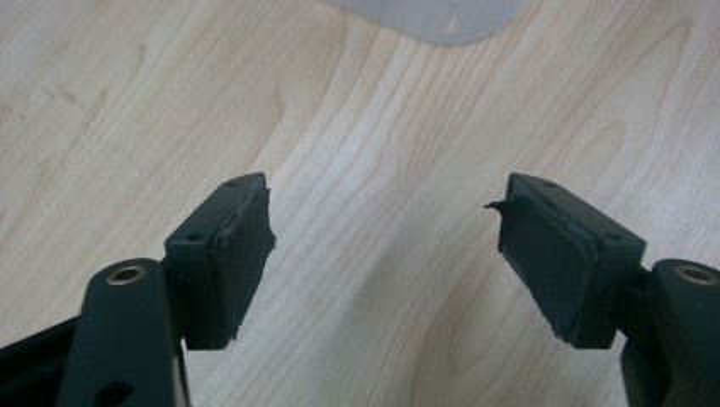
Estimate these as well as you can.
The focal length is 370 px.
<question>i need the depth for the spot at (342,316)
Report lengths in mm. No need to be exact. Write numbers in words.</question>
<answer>one hundred thirty-four millimetres</answer>
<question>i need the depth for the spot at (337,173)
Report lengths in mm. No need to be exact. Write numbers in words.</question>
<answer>one hundred fifty-two millimetres</answer>
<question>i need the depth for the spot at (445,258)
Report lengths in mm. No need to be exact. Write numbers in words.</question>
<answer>one hundred thirty-two millimetres</answer>
